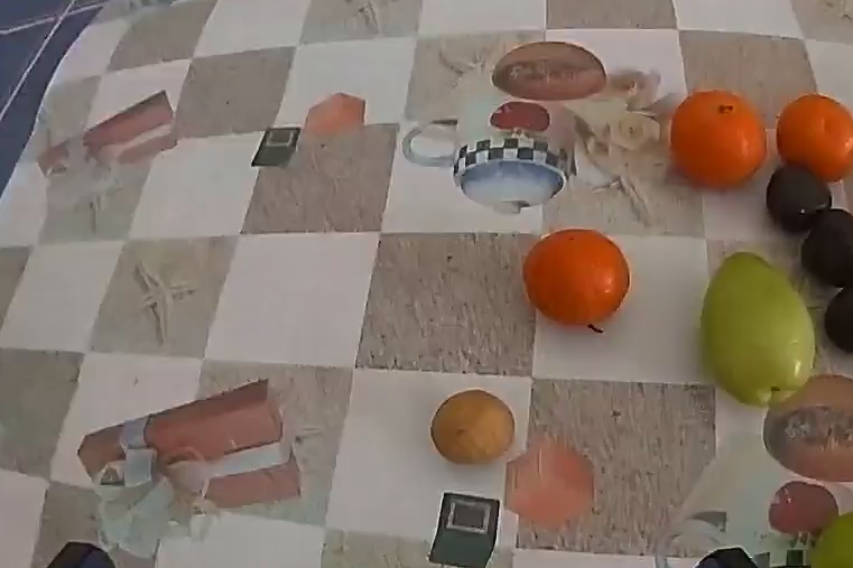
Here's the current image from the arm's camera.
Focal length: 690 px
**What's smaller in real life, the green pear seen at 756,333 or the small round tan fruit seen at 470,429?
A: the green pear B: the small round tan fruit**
B

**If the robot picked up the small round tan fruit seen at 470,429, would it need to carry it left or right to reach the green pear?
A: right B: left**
A

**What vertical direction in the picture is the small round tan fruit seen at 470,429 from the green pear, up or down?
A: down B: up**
A

